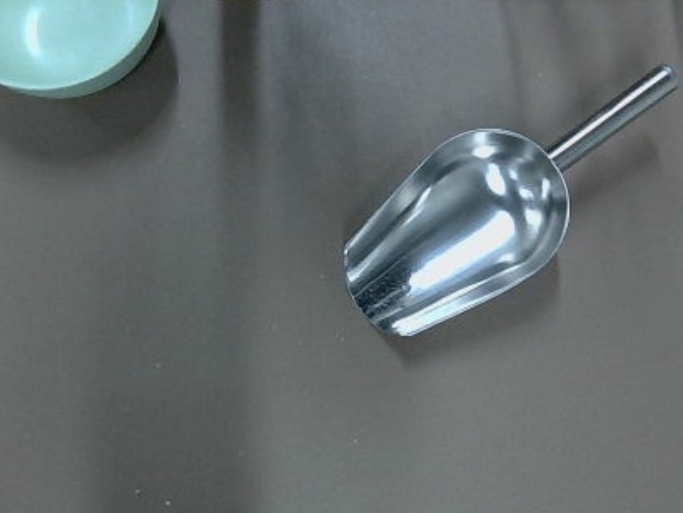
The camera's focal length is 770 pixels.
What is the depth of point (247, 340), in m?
0.485
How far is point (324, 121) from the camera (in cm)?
51.5
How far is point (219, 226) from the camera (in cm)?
49.8
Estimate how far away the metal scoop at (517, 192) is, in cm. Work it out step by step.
True span ≈ 9.1 cm
Edges: (459, 134), (563, 238)
Span in the image = √((563 − 459)² + (238 − 134)²) = 147 px
Depth = focal length × true span / span in the image = 770 × 9.1 / 147 = 47.7 cm
